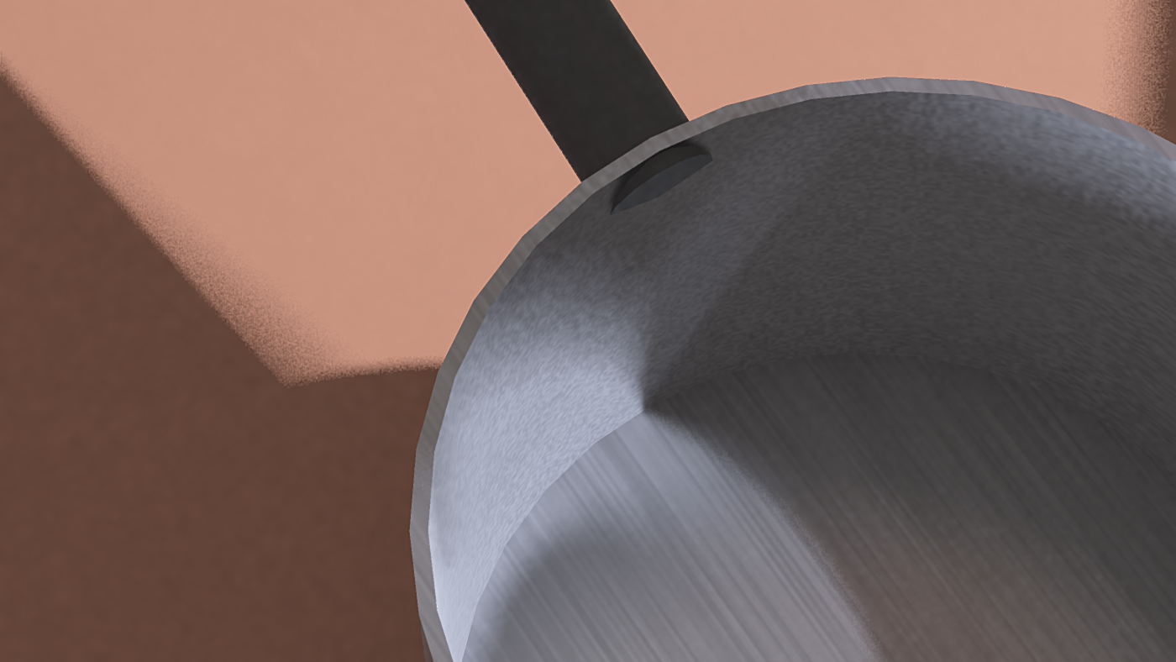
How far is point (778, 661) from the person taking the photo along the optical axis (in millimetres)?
625

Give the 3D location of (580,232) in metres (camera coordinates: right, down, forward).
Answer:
(-0.001, -0.017, 0.574)

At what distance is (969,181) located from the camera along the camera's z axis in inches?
23.68

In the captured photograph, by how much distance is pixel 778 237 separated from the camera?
24.22 inches

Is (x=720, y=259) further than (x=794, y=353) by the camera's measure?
No

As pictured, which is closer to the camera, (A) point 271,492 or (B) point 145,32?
(A) point 271,492

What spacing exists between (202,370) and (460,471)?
9.9 cm

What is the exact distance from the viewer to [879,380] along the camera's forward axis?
0.66 metres

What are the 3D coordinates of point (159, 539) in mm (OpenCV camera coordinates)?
(-82, 40, 640)

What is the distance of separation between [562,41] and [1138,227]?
0.11 metres

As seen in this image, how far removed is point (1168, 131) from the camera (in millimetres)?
689

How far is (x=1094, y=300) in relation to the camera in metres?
0.62

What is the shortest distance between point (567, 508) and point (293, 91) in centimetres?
11.3

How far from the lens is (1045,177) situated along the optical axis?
0.59 metres

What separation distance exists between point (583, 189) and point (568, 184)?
0.11m

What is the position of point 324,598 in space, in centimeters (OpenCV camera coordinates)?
(-5.0, 5.1, 63.4)

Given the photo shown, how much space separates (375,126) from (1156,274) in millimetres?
172

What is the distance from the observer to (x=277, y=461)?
0.65 metres

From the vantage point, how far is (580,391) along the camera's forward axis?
0.62 m

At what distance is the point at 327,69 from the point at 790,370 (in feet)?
0.39
